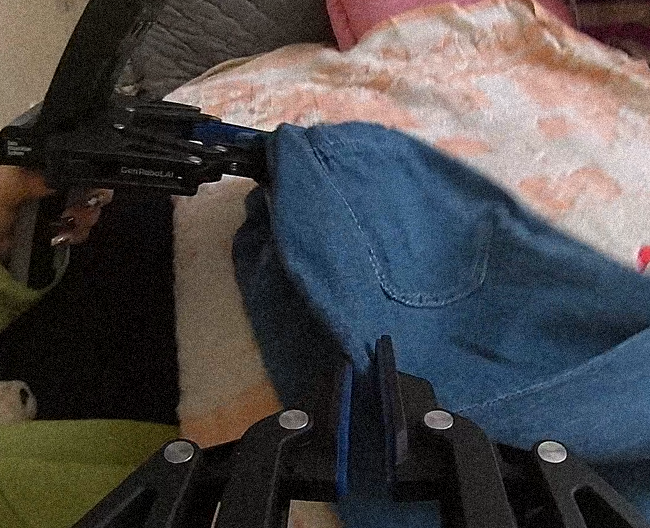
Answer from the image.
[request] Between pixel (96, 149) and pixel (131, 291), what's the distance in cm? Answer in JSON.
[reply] {"result_cm": 14.0}
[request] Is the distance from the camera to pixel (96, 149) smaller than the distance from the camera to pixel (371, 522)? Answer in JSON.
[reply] {"result": false}
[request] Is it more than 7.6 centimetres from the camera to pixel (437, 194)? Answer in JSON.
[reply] {"result": true}
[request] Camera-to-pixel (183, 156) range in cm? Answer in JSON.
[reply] {"result_cm": 17.3}
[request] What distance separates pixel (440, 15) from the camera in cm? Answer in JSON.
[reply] {"result_cm": 43.6}
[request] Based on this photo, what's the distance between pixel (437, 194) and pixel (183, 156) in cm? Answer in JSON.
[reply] {"result_cm": 13.6}
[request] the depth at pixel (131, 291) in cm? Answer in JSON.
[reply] {"result_cm": 25.9}
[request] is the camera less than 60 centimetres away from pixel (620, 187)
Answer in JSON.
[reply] {"result": true}
